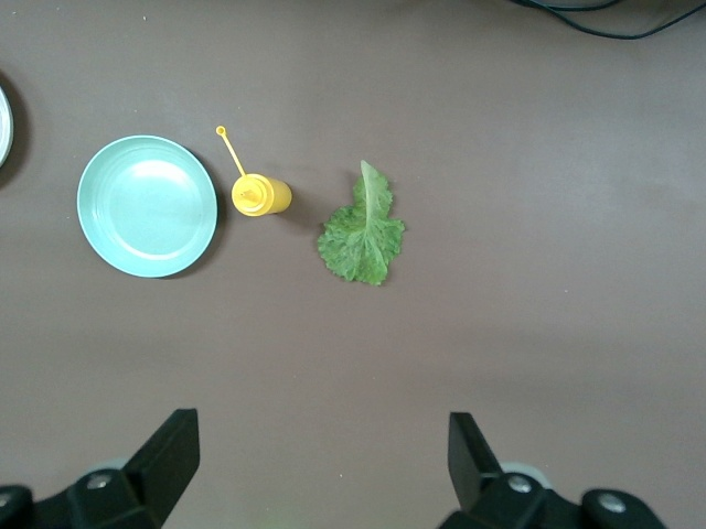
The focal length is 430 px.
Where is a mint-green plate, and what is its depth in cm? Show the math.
Pixel: (147, 204)
Edges: (147, 136), (147, 277)
Size in the image = 277 − 136 = 141 px
Physical size ≈ 19.8 cm
Distance from the camera = focal length × physical size ÷ size in the image = 430 × 19.8 ÷ 141 = 60.4 cm
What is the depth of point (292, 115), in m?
0.60
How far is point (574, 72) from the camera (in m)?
0.59
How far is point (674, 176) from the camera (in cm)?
60.8
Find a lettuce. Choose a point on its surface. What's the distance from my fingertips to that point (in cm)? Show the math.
Where the fingertips would meet: at (327, 421), depth ≈ 16.4 cm
Lettuce: at (362, 231), depth ≈ 60.5 cm
Forward = object depth − fingertip depth = 60.5 − 16.4 = 44.1 cm
Right of the fingertips ≈ 2.0 cm
Down from the fingertips ≈ -10.9 cm
Straight-line distance = √(forward² + right² + down²) = √(44.1² + 2.0² + (-10.9)²) = 45.5 cm
